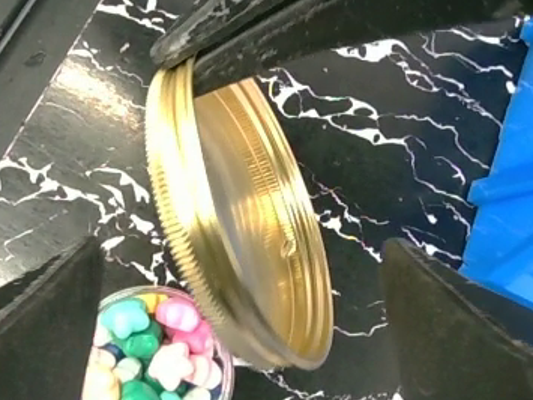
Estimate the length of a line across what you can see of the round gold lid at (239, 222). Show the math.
Real size ≈ 7.1 cm
Opposite edges: (178, 65), (296, 366)
Size in the image = √((296 - 178)² + (366 - 65)²) = 323 px
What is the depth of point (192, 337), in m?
0.303
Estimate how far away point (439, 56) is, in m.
0.421
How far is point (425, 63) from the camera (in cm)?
41.7
